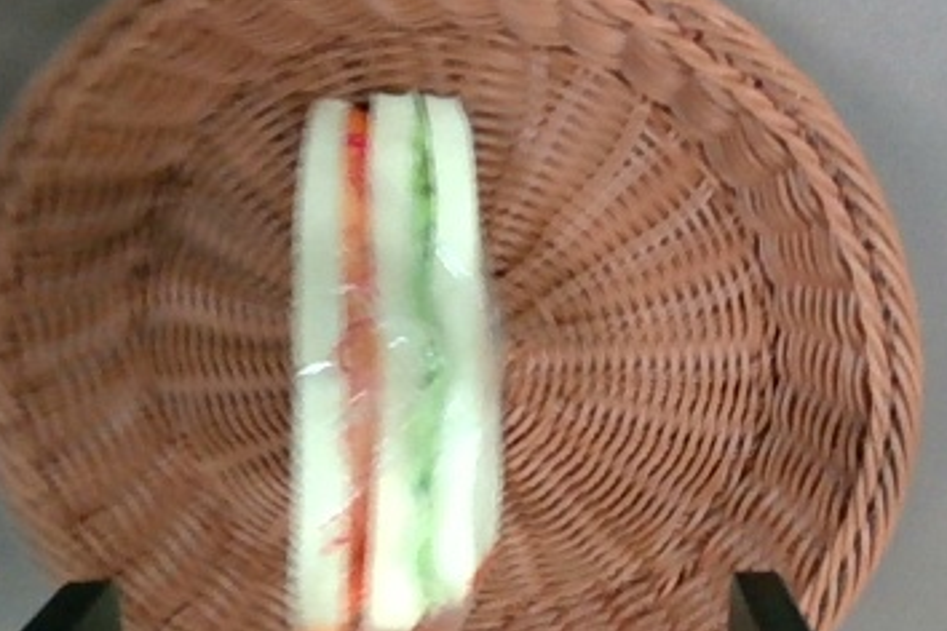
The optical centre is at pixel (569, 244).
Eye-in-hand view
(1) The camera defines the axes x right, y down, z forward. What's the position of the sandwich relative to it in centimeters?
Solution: [-4.7, 3.2, 27.8]
